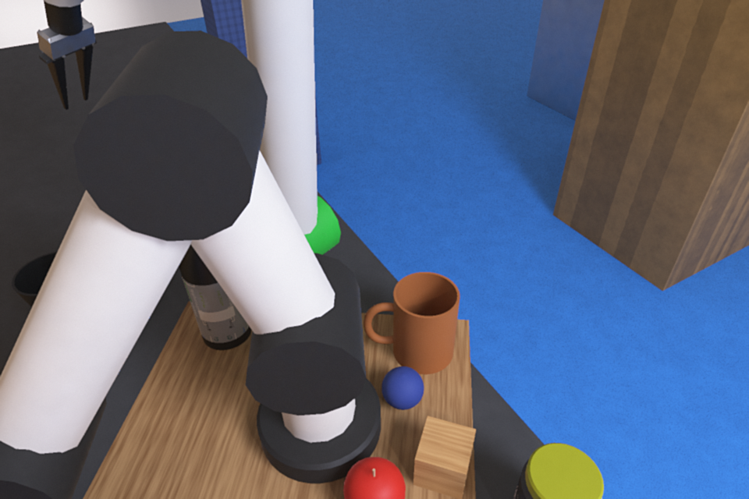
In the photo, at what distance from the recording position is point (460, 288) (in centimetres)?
182.8

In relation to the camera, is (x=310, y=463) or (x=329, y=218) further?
(x=329, y=218)

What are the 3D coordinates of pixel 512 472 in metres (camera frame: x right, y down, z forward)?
(0.145, 0.233, 0.556)

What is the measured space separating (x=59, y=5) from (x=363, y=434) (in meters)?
0.681

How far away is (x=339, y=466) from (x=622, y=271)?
1632 mm

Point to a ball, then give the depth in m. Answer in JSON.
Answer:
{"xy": [402, 387], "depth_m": 0.587}

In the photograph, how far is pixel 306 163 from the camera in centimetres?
55.2

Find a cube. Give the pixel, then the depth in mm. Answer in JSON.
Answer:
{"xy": [444, 457], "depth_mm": 516}

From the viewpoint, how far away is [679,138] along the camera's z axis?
5.123 feet

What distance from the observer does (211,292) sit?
2.050 feet

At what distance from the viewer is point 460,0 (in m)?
4.623

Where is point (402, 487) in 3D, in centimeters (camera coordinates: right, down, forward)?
(2.6, 22.6, 50.3)

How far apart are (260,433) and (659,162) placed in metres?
1.550

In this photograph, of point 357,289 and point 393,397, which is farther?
point 393,397

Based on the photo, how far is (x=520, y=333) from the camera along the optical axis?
5.464 feet

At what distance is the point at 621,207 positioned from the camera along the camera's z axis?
1830 millimetres

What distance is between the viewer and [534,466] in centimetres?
45.9

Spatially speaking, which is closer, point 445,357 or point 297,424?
point 297,424

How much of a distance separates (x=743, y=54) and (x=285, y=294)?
4.786 ft
